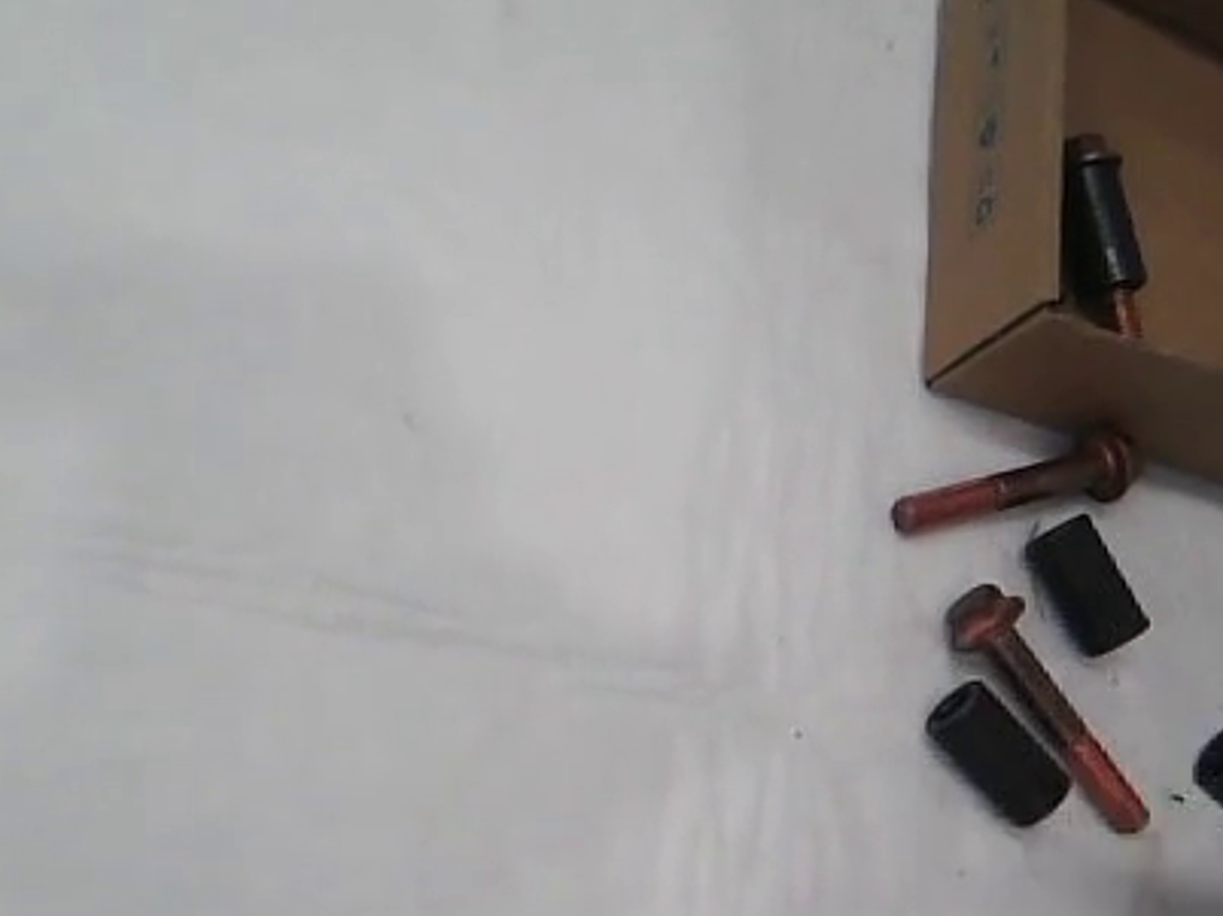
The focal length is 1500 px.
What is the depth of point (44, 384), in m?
0.289
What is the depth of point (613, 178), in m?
0.361
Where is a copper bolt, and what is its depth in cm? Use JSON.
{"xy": [984, 616], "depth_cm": 36.0}
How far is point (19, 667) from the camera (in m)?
0.275
